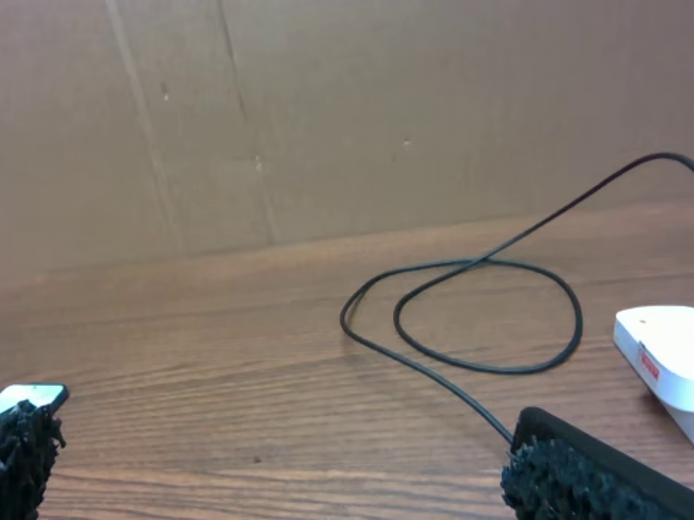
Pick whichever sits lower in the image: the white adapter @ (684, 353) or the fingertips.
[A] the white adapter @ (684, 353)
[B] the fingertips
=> [B]
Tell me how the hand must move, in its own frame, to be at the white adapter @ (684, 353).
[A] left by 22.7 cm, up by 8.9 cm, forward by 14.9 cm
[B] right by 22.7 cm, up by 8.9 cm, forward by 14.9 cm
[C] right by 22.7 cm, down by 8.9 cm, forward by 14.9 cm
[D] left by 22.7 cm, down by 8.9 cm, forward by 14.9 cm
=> [C]
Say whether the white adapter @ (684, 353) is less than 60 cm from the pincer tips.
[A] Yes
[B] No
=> [A]
